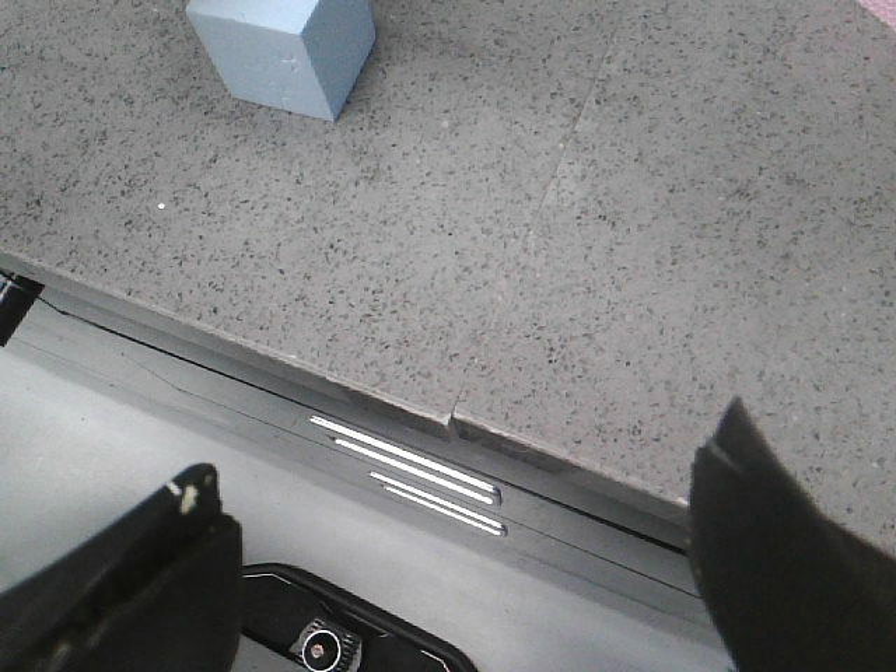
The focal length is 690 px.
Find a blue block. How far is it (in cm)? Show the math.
Position in the image: (287, 55)
Opposite edges: (212, 60), (366, 60)
Size in the image = 366 − 212 = 154 px
Actual size ≈ 7.6 cm
Distance from the camera = focal length × actual size ÷ size in the image = 690 × 7.6 ÷ 154 = 34.1 cm
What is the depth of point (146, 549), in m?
0.09
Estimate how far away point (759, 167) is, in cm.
32.1
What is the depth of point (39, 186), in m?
0.36
